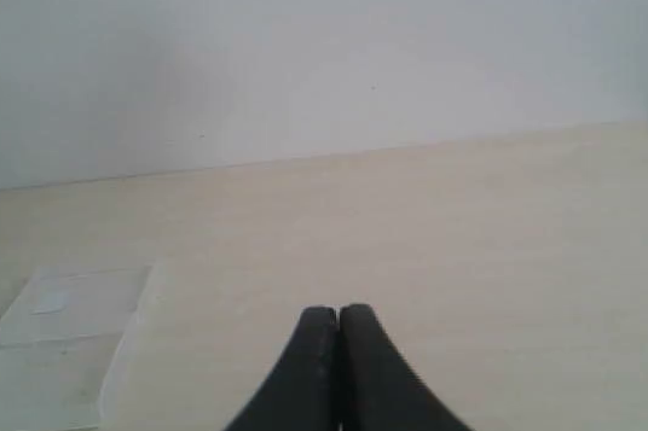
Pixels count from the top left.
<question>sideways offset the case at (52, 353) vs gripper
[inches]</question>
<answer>Maybe 8.1 in left.</answer>
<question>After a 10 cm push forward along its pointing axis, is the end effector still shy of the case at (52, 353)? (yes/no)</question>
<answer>Yes.</answer>
